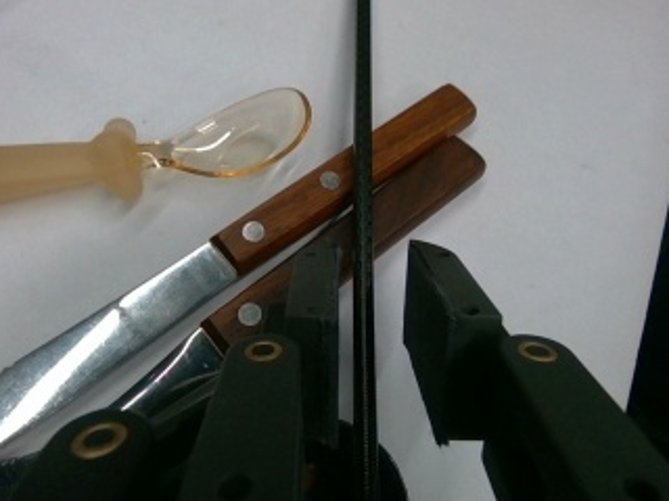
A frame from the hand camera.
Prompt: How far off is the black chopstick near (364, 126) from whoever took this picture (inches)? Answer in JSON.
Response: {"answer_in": 5.6}

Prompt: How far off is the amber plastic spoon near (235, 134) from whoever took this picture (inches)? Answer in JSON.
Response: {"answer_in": 5.7}

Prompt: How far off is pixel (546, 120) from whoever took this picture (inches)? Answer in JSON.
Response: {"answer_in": 6.8}

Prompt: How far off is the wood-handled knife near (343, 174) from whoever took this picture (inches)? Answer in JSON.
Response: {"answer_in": 5.3}

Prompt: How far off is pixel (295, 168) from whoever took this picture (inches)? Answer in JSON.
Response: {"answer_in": 5.7}

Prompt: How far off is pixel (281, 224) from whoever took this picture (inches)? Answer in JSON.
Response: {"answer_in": 4.9}

